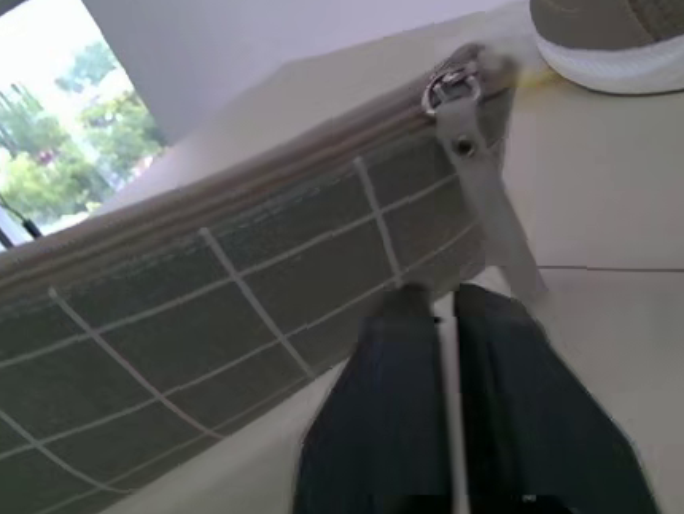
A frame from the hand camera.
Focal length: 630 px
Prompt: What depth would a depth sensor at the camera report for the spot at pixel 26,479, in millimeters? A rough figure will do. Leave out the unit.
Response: 188

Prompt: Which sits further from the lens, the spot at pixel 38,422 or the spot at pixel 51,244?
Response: spot at pixel 38,422

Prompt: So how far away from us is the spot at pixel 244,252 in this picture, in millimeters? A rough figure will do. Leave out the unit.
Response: 148

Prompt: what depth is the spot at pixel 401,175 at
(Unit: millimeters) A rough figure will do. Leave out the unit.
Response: 152

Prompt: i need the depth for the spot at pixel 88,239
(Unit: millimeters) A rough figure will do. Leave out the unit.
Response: 137

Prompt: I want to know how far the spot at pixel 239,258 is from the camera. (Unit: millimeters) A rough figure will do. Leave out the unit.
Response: 149

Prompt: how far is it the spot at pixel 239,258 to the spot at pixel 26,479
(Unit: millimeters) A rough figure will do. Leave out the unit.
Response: 103

